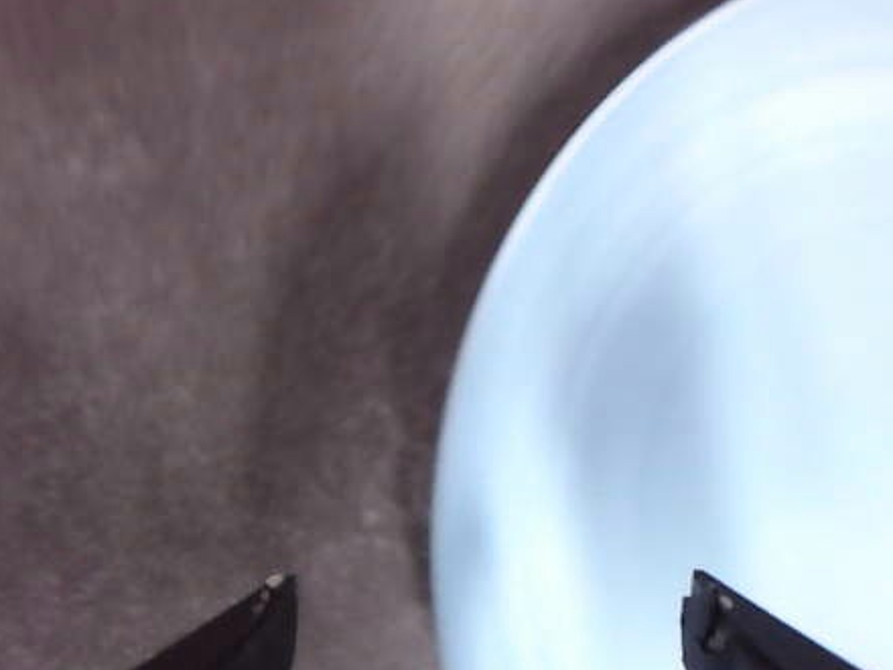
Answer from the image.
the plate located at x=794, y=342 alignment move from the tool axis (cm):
right by 5.6, then up by 2.6
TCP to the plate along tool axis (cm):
4.9
